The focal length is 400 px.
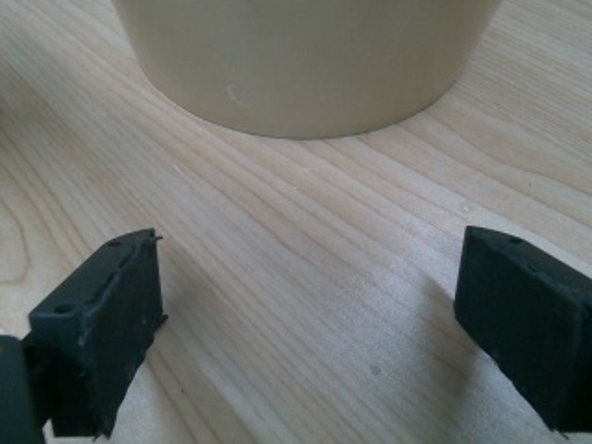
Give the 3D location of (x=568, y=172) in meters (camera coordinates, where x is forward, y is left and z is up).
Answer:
(0.128, -0.084, 0.015)

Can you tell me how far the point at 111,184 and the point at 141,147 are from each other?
0.63 inches

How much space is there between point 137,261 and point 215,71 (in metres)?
0.06

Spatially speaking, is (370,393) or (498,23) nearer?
(370,393)

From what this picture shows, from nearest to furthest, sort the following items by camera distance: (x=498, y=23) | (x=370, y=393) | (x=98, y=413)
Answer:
1. (x=98, y=413)
2. (x=370, y=393)
3. (x=498, y=23)

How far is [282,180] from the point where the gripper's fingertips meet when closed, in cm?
2.2

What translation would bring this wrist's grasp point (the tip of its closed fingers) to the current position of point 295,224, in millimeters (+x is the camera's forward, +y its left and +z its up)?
(2, 3, 6)

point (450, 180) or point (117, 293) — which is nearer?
point (117, 293)

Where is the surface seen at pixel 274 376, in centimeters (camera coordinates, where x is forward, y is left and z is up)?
(9.5, 0.5, -3.6)

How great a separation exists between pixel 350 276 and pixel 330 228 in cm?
1.5

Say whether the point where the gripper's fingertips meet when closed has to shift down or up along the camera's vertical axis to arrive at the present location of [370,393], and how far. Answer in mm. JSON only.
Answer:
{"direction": "down", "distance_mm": 33}

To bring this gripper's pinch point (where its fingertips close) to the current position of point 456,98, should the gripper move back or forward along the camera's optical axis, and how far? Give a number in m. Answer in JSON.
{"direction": "forward", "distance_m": 0.029}

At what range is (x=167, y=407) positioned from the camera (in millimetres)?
90

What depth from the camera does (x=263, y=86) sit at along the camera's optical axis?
112mm

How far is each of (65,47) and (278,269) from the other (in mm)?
123

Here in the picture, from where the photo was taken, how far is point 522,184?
125mm

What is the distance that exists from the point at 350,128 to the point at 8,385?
0.356 feet

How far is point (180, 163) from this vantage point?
0.407 ft

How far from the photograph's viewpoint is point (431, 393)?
0.311 feet

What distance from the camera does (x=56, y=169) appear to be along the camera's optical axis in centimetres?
12.1

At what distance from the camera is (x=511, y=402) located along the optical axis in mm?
95

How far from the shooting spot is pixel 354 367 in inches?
3.81

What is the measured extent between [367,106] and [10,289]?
0.11 m

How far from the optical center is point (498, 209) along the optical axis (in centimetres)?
12.1

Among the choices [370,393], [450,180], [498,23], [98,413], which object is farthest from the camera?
[498,23]

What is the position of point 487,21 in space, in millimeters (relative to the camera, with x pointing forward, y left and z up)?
(126, -58, 62)

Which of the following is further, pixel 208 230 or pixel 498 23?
pixel 498 23
